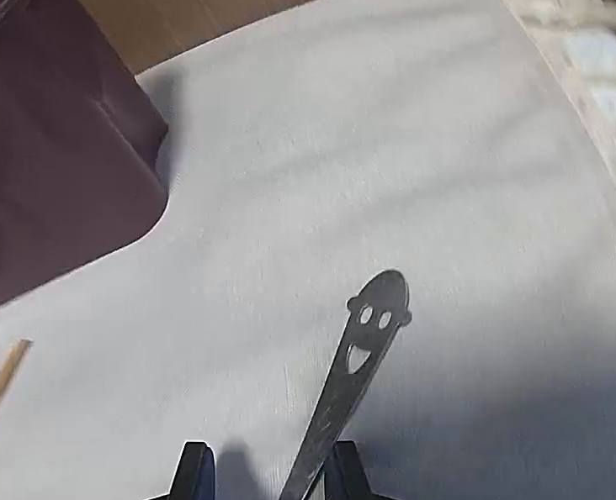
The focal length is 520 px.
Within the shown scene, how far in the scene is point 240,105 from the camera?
216mm

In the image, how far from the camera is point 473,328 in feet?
0.397

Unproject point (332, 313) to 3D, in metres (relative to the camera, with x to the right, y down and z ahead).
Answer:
(0.007, 0.017, 0.139)

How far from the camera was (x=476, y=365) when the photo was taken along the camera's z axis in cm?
11.5

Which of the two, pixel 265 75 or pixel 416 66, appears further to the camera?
pixel 265 75

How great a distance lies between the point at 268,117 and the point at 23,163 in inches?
3.75

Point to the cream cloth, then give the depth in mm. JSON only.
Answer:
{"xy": [439, 160], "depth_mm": 157}

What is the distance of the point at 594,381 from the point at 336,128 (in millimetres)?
122

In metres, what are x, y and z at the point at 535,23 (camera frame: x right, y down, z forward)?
(0.092, -0.094, 0.182)

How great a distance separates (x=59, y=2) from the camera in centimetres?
15.2

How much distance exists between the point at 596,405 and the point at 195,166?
0.163m

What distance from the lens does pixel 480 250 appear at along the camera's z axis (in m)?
0.133

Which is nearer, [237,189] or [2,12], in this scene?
[2,12]

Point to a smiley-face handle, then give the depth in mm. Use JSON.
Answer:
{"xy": [347, 361], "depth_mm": 128}

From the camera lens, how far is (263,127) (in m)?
0.200

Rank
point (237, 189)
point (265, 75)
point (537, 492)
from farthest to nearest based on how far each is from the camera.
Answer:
point (265, 75)
point (237, 189)
point (537, 492)

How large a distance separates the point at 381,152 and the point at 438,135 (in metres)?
0.020

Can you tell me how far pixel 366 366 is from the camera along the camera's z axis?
0.411ft

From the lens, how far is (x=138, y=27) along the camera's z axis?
0.896 ft
